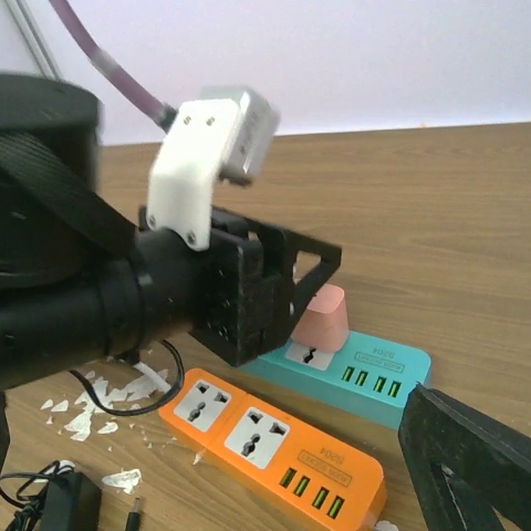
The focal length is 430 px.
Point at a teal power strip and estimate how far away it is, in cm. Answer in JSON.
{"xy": [351, 365], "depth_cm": 30.5}
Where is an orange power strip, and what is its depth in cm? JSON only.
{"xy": [273, 437], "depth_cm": 28.1}
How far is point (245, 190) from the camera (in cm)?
58.3
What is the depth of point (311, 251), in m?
0.239
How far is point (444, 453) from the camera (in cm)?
8.0
